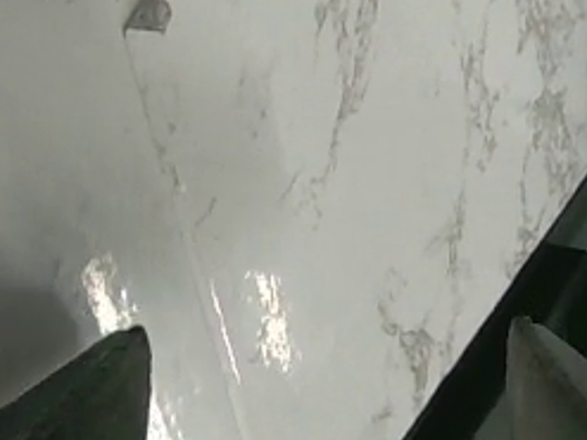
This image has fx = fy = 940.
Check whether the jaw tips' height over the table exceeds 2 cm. yes
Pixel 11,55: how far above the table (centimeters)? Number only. 0.0
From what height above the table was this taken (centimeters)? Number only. 10.6
